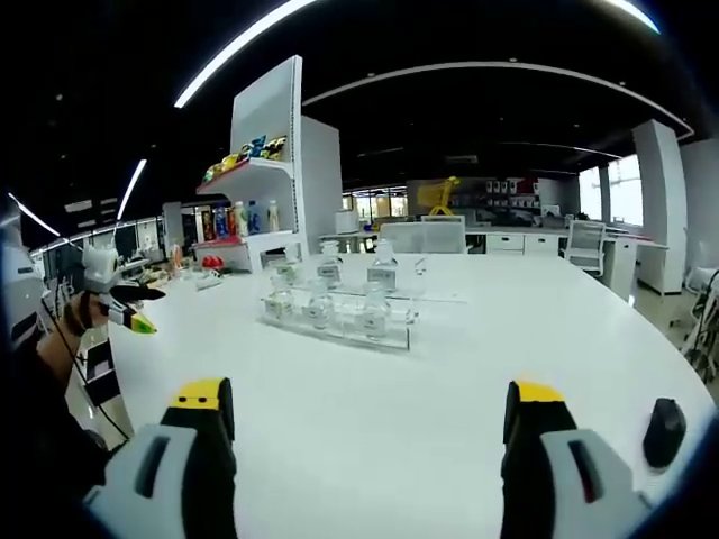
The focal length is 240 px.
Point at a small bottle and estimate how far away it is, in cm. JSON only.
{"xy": [328, 270], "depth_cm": 44.0}
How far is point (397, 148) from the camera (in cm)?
508.8
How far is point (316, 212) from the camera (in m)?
3.277
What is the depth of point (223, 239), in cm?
108.2
